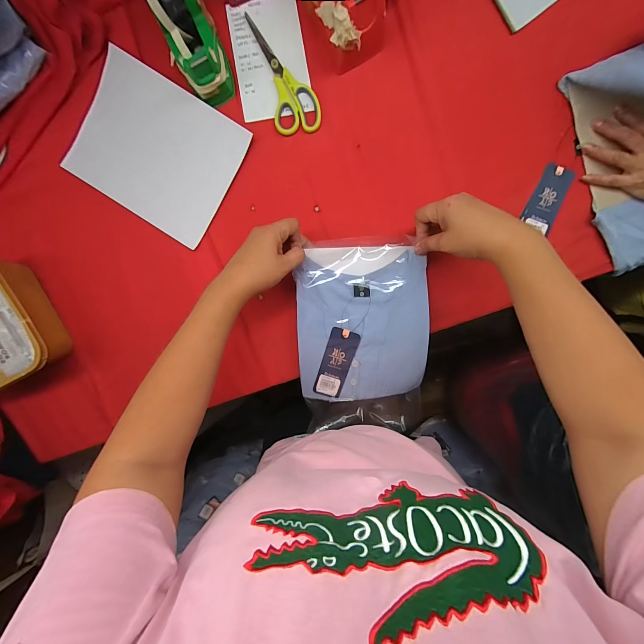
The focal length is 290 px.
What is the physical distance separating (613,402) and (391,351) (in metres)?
0.251

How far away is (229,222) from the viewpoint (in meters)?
0.484

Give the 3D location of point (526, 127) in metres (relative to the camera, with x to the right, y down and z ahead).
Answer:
(0.312, -0.297, 0.459)

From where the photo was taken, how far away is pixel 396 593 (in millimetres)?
181

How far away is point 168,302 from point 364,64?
0.483m

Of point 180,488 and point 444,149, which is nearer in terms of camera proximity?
point 180,488

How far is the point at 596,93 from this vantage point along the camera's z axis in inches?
16.81

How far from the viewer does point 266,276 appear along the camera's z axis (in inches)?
15.18

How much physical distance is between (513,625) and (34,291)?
2.293 feet

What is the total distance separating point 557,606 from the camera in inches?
6.79

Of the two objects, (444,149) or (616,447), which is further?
(444,149)

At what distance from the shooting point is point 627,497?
0.735ft

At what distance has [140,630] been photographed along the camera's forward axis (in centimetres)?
17.5

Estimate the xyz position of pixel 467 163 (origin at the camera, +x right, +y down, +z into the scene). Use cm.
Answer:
(22.8, -24.9, 46.9)

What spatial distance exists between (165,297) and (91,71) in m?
0.372

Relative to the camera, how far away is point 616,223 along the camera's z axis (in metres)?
0.463

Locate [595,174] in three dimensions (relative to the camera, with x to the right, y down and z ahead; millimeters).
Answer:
(414, -223, 455)

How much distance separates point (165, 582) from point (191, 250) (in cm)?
42.8

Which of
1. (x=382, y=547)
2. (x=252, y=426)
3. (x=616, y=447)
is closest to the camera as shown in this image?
(x=382, y=547)

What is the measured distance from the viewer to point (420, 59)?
44.0 centimetres

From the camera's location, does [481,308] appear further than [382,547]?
Yes

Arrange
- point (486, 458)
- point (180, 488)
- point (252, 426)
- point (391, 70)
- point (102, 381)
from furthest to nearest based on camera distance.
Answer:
point (252, 426), point (486, 458), point (102, 381), point (391, 70), point (180, 488)

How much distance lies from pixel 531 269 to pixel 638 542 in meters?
0.238
